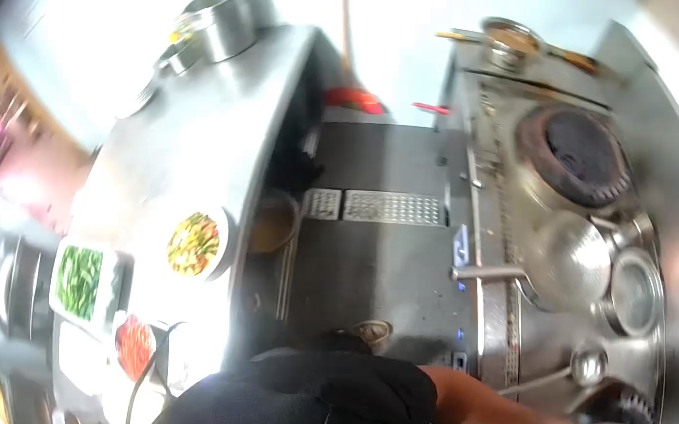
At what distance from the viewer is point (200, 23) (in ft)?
3.35

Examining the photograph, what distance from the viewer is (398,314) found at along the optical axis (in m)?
1.42

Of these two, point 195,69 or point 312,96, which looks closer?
point 195,69

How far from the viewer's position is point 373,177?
1718 millimetres

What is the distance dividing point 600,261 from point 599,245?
5.0 centimetres

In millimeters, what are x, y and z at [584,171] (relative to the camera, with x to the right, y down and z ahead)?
(912, -183, 855)

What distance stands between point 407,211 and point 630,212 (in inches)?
46.29

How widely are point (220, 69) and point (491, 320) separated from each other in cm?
150.1

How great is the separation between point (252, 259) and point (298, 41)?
1056 millimetres

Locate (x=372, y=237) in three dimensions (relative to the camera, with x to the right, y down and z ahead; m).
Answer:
(0.179, 0.139, 1.616)

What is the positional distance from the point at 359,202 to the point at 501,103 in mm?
961

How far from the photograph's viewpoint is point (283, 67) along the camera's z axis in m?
1.36

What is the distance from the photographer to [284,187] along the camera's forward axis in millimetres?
1494

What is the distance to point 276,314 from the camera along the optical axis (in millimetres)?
1248

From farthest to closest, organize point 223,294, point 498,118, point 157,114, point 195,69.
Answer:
point 195,69 > point 157,114 > point 498,118 > point 223,294

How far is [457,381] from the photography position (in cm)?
30.9

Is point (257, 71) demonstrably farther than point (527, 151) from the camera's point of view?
Yes

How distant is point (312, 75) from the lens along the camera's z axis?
4.817 ft

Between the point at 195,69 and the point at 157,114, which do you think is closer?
the point at 157,114

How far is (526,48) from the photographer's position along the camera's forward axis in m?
0.98

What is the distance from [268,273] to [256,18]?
3.903 feet

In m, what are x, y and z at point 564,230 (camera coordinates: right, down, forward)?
(0.627, 0.038, 0.670)

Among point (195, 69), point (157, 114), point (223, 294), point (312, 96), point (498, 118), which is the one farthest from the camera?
point (312, 96)
